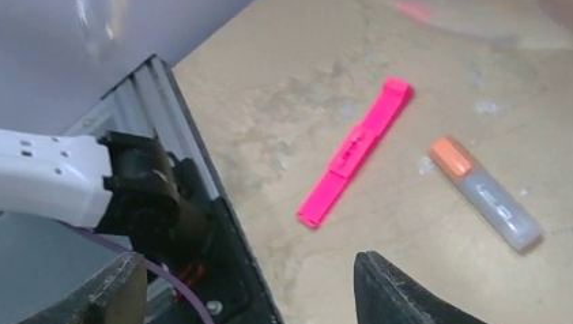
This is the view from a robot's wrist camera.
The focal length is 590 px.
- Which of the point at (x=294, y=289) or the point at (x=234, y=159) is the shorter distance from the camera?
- the point at (x=294, y=289)
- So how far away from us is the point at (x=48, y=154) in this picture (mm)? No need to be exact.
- 453 mm
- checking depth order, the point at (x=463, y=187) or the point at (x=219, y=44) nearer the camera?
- the point at (x=463, y=187)
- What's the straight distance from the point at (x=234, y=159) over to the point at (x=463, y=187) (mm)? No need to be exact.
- 251 mm
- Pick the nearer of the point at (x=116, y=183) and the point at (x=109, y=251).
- the point at (x=116, y=183)
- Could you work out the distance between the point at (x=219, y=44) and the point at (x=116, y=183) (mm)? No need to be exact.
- 317 mm
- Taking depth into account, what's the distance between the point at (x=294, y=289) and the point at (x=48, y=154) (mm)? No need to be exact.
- 239 mm
